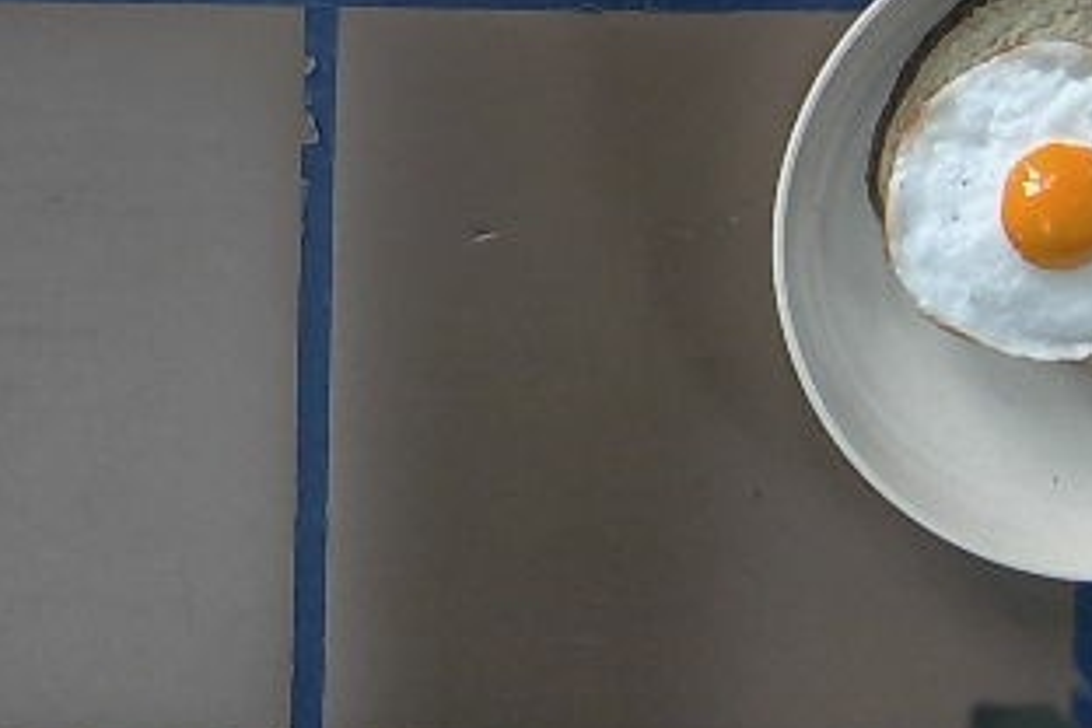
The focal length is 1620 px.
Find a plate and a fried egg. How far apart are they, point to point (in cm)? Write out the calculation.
Plate: pixel (1016, 460), depth ≈ 49.0 cm
Fried egg: pixel (1048, 187), depth ≈ 45.4 cm
Offset in the image plane ≈ 8.3 cm
Depth offset = 49.0 − 45.4 = 3.6 cm
Distance = √(offset in the image plane² + depth offset²) = √(8.3² + 3.6²) = 9.0 cm
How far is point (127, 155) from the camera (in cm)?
49.2
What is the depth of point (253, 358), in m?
0.496
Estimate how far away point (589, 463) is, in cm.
49.7
